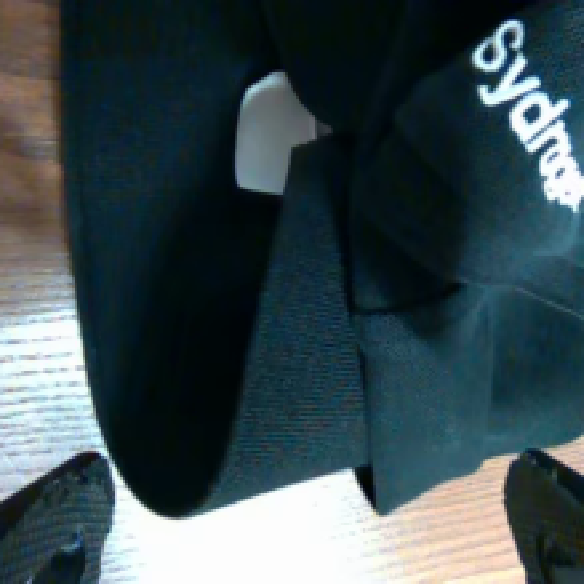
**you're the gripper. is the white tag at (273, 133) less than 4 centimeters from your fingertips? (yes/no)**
No

